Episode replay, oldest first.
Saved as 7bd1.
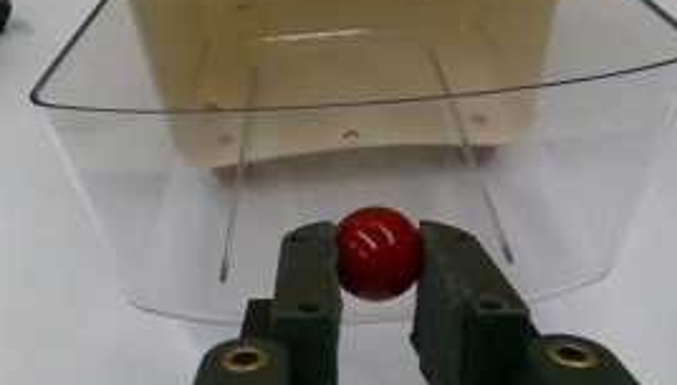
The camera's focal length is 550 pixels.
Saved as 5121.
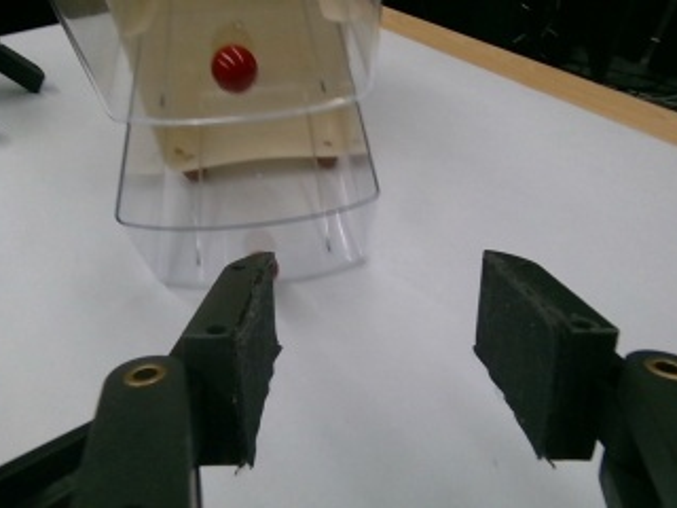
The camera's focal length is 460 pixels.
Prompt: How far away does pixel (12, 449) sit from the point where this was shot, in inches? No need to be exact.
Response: 8

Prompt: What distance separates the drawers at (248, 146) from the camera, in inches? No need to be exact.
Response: 13

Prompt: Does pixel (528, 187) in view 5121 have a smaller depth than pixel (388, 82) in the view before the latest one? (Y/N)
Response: N.

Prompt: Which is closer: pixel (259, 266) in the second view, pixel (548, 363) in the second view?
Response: pixel (548, 363) in the second view

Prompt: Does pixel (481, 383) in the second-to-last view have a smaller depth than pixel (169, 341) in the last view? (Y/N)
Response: Y.

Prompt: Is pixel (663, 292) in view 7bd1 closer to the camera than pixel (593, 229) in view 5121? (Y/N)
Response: Y.

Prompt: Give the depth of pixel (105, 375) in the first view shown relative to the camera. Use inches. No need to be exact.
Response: 6

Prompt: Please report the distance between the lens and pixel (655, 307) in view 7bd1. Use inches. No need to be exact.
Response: 6

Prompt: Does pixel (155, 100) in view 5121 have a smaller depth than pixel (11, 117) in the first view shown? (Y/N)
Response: Y.

